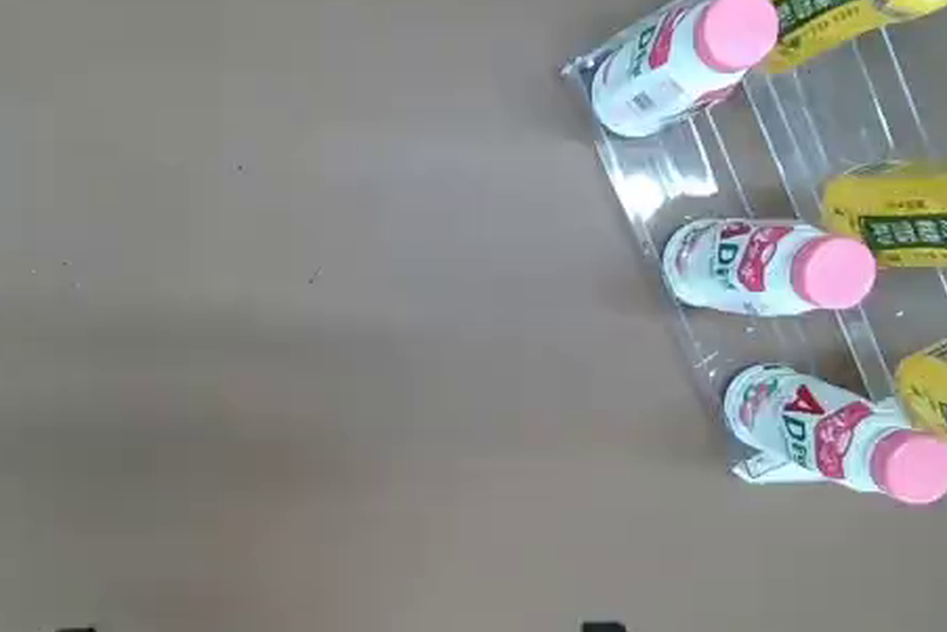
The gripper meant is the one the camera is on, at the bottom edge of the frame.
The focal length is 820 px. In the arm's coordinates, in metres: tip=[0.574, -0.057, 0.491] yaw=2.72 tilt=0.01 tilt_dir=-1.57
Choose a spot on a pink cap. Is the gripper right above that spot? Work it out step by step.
Pink cap: at (738, 26)
Going straight down, the gripper lands at: (387, 349)
Gap right in the image: about 0.186 m
Gap up in the image: about 0.190 m
Image right, in the arm's axes = (cos(yaw), sin(yaw)) = (cos(2.72), sin(2.72)) = (-0.912, 0.409)
Image up, in the arm's axes = (-sin(yaw), cos(yaw)) = (-0.409, -0.912)
Move = gap right * image right + gap up * image up = 0.186 * (-0.912, 0.409) + 0.190 * (-0.409, -0.912) = (-0.247, -0.097) m
Target = tip + move = (0.574, -0.057) + (-0.247, -0.097) = (0.327, -0.154) m
Length of the move = sqrt((-0.247)^2 + (-0.097)^2) = 0.265 m
Lined up (within 0.02 m)? 0.265 >= 0.02, so no
